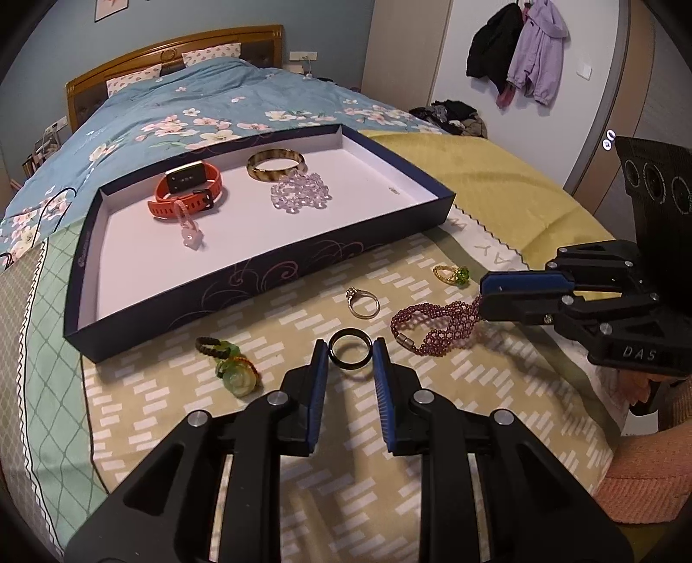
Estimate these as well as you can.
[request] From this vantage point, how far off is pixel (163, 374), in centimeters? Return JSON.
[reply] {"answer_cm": 11.1}
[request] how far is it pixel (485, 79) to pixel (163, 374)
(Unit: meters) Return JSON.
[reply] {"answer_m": 1.971}
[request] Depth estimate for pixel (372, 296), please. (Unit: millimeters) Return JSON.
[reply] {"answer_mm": 163}
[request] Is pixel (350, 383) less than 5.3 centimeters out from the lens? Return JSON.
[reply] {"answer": false}
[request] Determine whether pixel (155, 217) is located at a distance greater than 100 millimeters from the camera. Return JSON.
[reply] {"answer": true}
